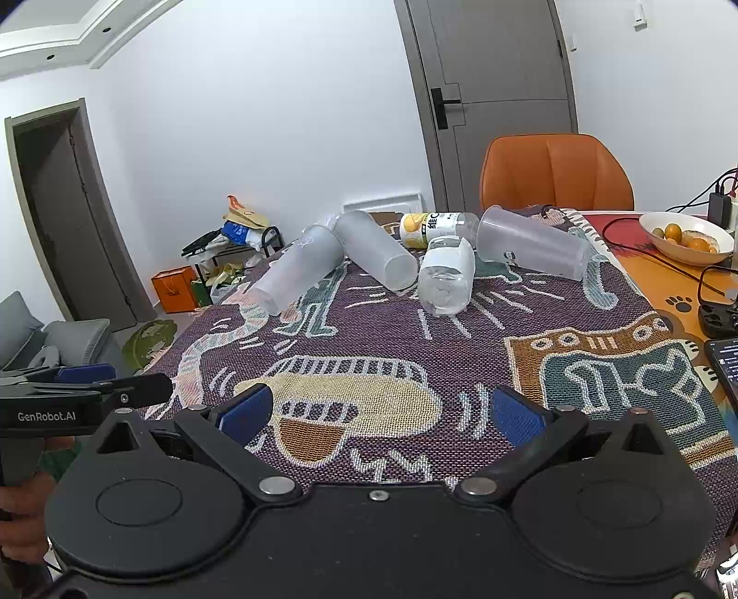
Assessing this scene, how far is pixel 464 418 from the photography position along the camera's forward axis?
25.5 cm

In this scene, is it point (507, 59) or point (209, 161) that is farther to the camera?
point (209, 161)

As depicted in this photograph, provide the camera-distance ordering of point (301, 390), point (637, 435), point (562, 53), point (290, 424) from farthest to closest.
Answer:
point (562, 53)
point (301, 390)
point (290, 424)
point (637, 435)

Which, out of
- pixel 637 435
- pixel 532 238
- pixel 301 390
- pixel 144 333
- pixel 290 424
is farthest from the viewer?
pixel 144 333

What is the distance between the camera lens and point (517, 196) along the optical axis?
2.756 feet

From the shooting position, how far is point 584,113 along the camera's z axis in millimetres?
1309

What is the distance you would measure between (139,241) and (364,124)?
77.32 inches

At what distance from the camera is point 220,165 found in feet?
6.214

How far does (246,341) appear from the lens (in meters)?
0.419

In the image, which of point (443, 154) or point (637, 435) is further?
point (443, 154)

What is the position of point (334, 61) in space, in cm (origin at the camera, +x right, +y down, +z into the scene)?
(-23.5, -129.6, 150.8)

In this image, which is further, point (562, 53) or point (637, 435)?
point (562, 53)

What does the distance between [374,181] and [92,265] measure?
8.084 ft

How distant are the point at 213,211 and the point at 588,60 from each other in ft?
7.715

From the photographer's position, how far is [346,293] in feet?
1.586

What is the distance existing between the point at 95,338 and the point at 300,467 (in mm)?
1518

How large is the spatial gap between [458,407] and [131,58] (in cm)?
286.1

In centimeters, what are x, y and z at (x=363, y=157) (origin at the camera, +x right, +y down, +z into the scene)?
(-8.1, -79.4, 176.9)

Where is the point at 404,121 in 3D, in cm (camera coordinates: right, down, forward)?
(14.0, -95.4, 163.1)

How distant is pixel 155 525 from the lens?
0.123ft

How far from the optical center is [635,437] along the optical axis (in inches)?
2.65

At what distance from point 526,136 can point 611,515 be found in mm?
1043

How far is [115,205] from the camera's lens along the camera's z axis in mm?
2110
